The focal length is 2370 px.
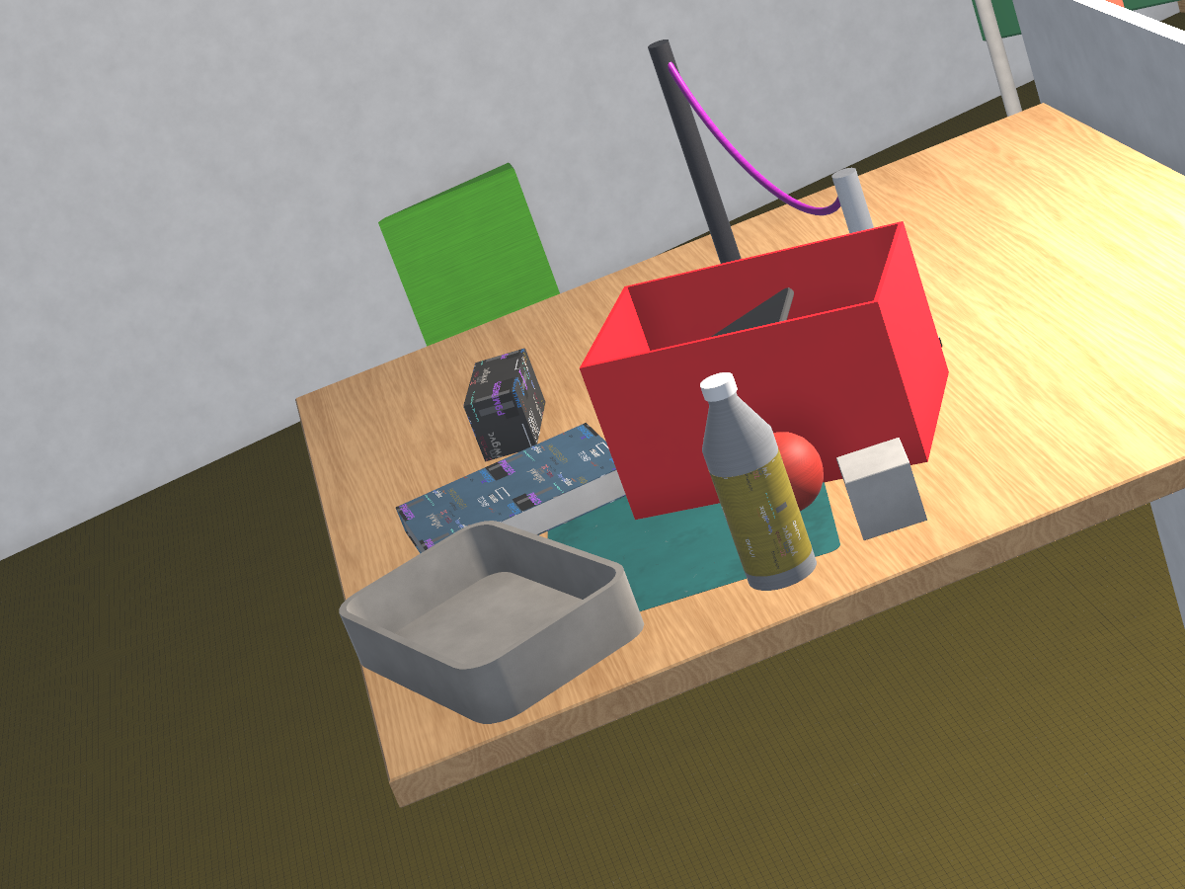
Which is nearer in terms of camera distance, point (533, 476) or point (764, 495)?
point (764, 495)

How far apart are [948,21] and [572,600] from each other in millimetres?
3976

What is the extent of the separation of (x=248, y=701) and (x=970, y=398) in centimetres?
224.4

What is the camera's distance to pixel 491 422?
260.2 cm

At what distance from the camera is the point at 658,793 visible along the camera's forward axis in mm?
3535

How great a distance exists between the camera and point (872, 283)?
2.391m

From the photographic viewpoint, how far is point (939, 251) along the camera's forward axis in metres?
2.739

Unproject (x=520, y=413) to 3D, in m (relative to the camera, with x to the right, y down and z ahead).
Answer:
(-0.078, -0.034, 2.596)

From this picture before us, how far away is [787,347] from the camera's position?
2.228 meters

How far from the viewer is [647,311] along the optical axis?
2.463m

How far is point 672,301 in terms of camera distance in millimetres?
2451

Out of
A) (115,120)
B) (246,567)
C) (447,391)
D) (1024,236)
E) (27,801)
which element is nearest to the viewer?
(1024,236)

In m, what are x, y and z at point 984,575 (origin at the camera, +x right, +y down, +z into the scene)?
(0.627, 0.209, 3.802)

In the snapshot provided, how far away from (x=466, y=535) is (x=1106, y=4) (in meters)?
1.041

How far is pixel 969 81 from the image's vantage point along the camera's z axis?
597.5 centimetres

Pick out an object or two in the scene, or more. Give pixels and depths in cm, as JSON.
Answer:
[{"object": "box", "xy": [505, 404], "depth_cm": 259.3}, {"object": "bin", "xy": [487, 614], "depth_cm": 226.3}]

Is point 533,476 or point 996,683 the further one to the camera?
point 996,683

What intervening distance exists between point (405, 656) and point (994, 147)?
1.230 metres
